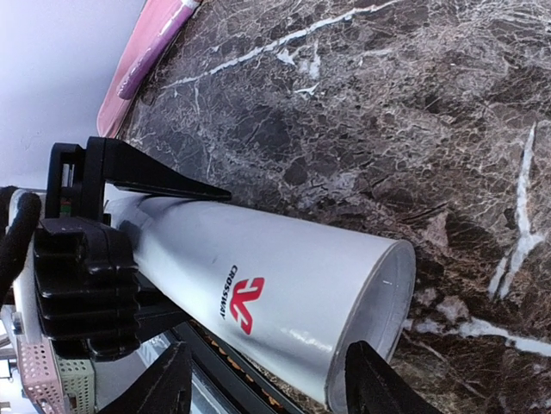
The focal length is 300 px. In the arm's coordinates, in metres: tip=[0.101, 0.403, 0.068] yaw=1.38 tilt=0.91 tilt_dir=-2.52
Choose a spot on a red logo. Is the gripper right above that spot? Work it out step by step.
Red logo: at (245, 292)
Going straight down, the gripper lands at: (268, 357)
Gap right in the picture ~ -0.004 m
Gap up in the picture ~ 0.025 m
Picture right, in the arm's axes = (cos(yaw), sin(yaw)) = (cos(1.38), sin(1.38)) = (0.190, 0.982)
Picture up, in the arm's axes = (-sin(yaw), cos(yaw)) = (-0.982, 0.190)
Move = gap right * picture right + gap up * picture up = -0.004 * (0.190, 0.982) + 0.025 * (-0.982, 0.190) = (-0.025, 0.001) m
Target = tip + move = (0.101, 0.403) + (-0.025, 0.001) = (0.076, 0.404) m
Distance to move = sqrt((-0.025)**2 + 0.001**2) = 0.025 m
Lined up (within 0.02 m)? 0.025 >= 0.02, so no
